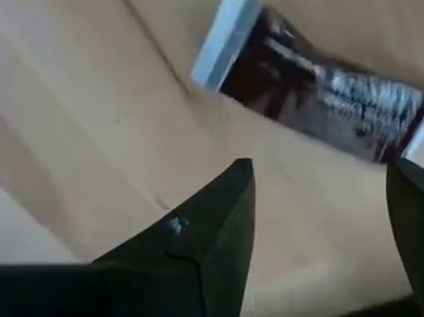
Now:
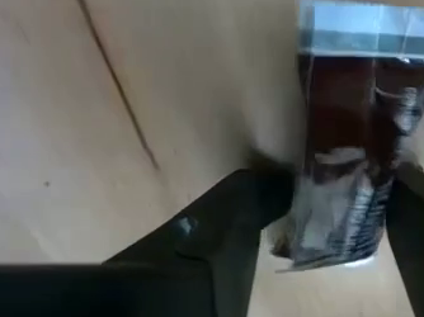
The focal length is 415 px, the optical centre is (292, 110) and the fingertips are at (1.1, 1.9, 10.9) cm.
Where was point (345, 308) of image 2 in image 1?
[375, 200]
